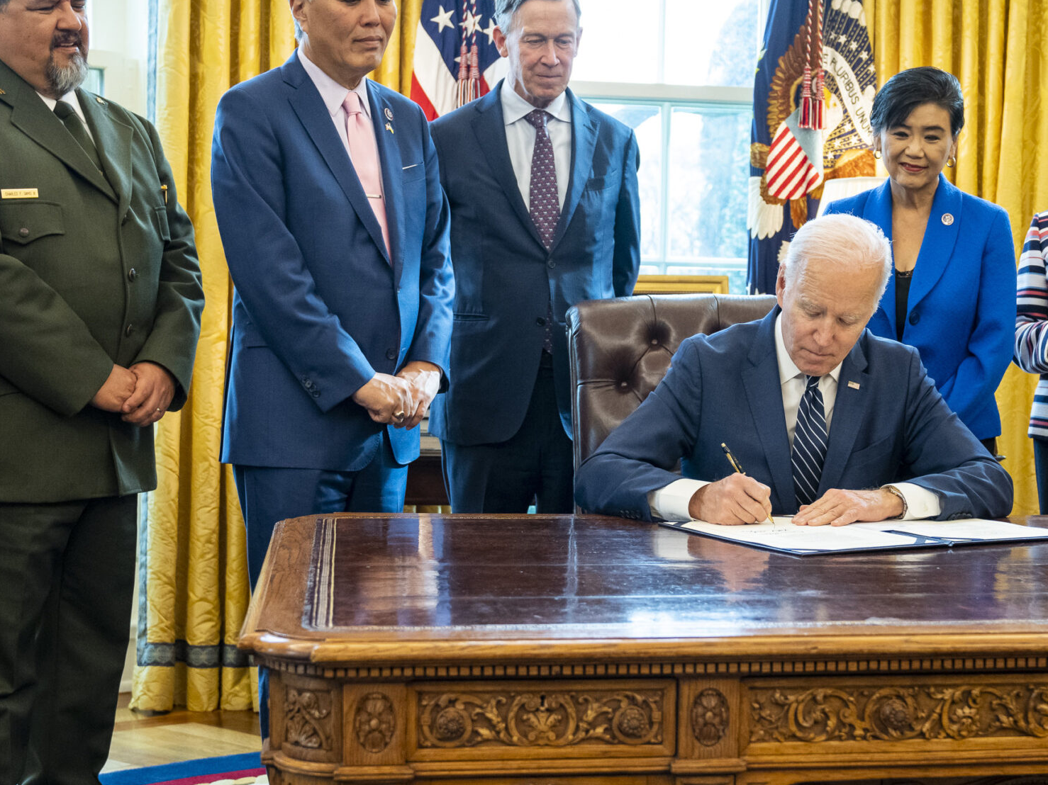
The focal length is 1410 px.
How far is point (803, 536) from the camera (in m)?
1.88
